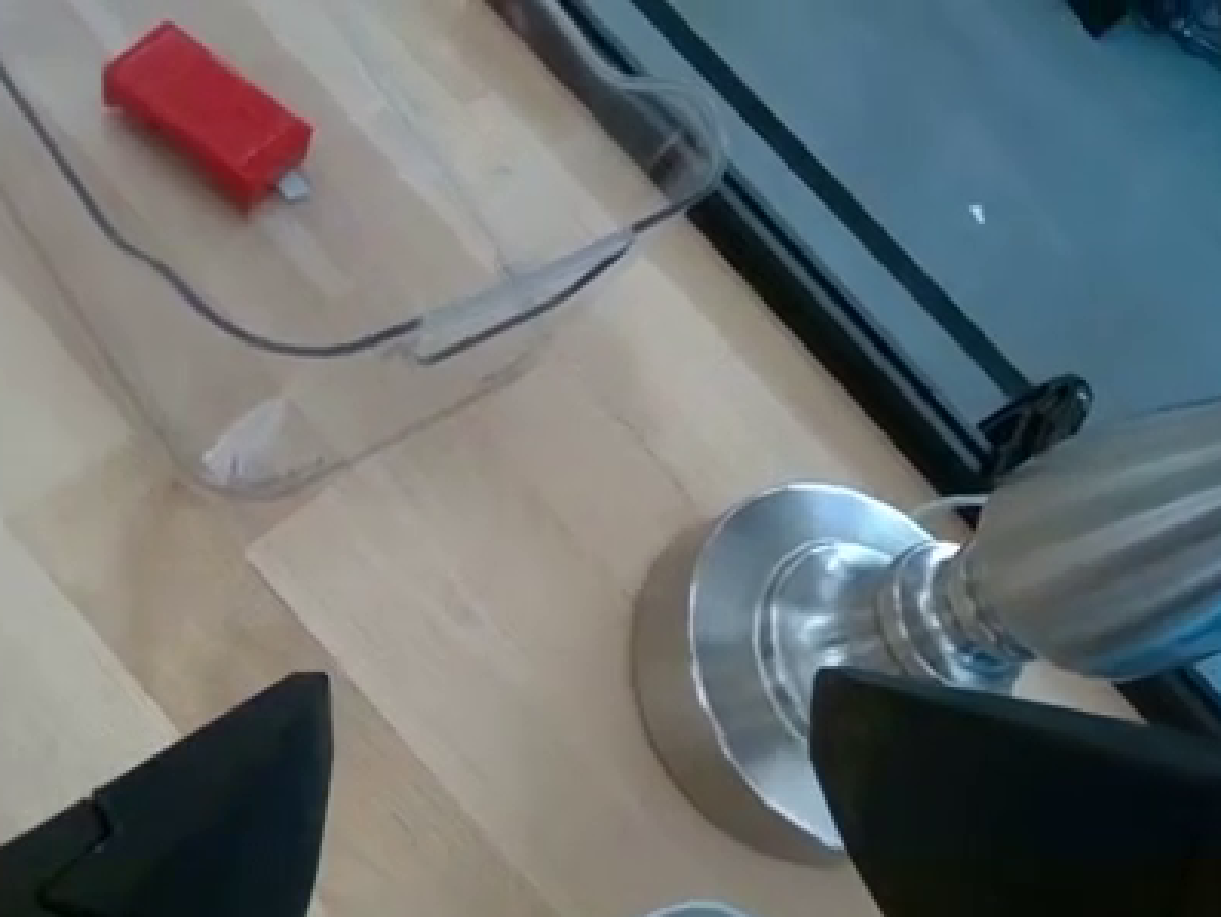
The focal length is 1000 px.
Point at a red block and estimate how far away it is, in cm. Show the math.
Pixel: (182, 93)
Endpoints: (126, 51), (284, 173)
Size in pixels = √((284 − 126)² + (173 − 51)²) = 200 px
Real size ≈ 6.5 cm
Depth = focal length × real size ÷ size in pixels = 1000 × 6.5 ÷ 200 = 32.5 cm
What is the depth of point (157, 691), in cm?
28.2
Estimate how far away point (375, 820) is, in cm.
29.0
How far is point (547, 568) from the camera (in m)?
0.34
